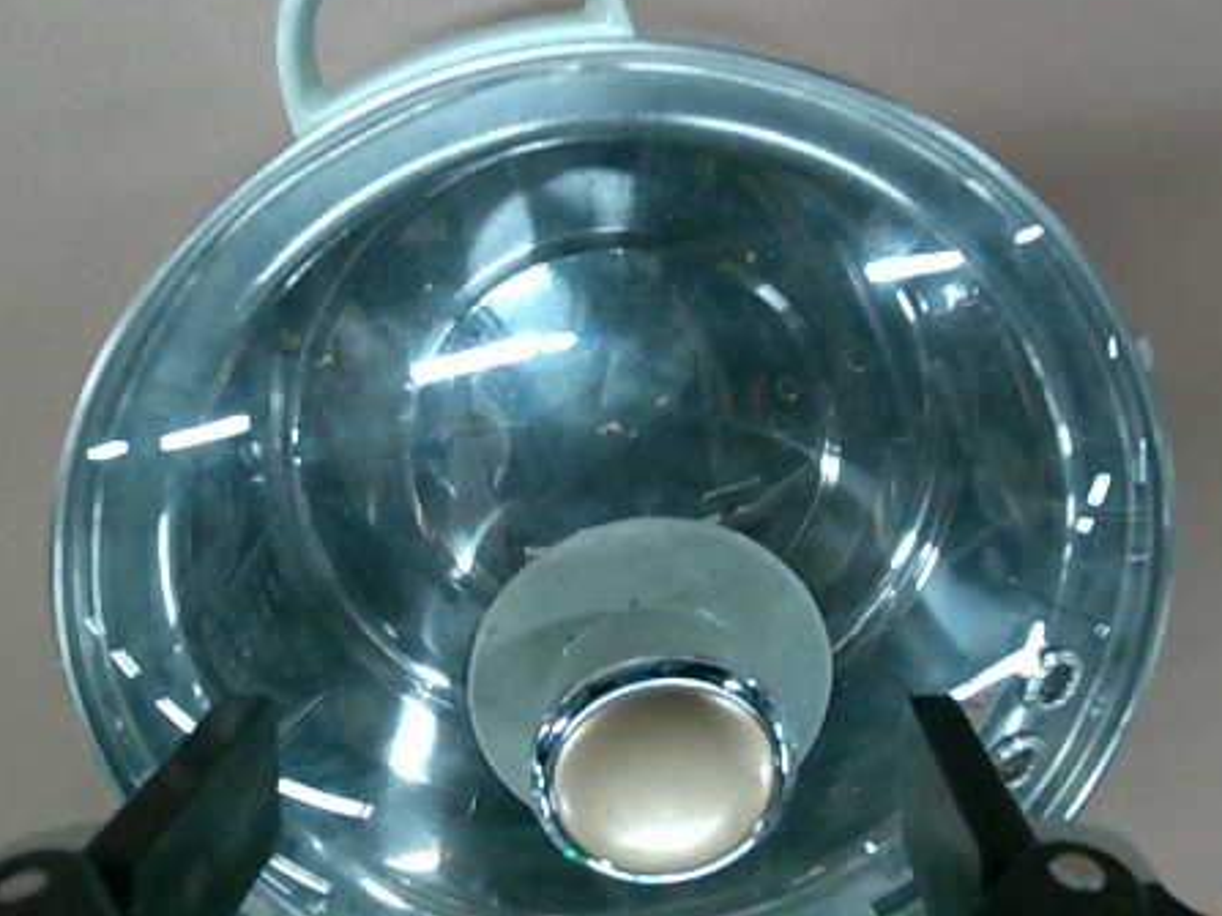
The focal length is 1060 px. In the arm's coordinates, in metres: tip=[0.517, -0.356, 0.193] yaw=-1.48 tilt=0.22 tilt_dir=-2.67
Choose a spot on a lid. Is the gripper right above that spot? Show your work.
Lid: pixel (569, 285)
Going straight down, the gripper lands at: (589, 638)
Gap right in the picture ≈ -0.002 m
Gap up in the picture ≈ 0.027 m
Picture right, in the arm's axes = (cos(yaw), sin(yaw)) = (cos(-1.48), sin(-1.48)) = (0.091, -0.996)
Picture up, in the arm's axes = (-sin(yaw), cos(yaw)) = (0.996, 0.091)
Move = gap right · picture right + gap up · picture up = -0.002 · (0.091, -0.996) + 0.027 · (0.996, 0.091) = (0.027, 0.004) m
New position = tip + move = (0.517, -0.356) + (0.027, 0.004) = (0.544, -0.352) m
Length of the move = √(0.027² + 0.004²) = 0.027 m
Lined up (within 0.02 m)? 0.027 ≥ 0.02, so no
